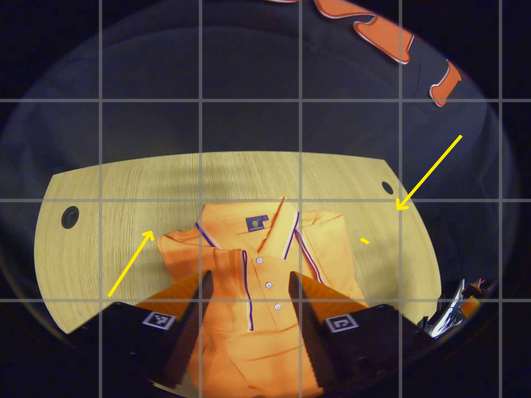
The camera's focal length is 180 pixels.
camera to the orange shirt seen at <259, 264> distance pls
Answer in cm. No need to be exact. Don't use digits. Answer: Twenty-six centimetres
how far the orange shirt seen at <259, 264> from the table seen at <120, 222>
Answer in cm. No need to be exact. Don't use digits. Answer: Twenty-six centimetres
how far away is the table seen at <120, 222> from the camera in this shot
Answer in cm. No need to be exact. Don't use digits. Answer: Twenty-three centimetres
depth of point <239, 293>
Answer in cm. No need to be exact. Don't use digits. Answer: Twenty-two centimetres
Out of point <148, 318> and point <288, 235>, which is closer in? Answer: Point <148, 318>
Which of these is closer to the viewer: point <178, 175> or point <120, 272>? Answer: Point <120, 272>
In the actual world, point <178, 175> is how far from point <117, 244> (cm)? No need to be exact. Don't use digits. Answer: Nineteen centimetres
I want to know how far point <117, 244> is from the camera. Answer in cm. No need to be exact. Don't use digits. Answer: Twenty-one centimetres
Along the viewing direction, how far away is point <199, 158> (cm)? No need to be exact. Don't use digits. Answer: Thirty-five centimetres
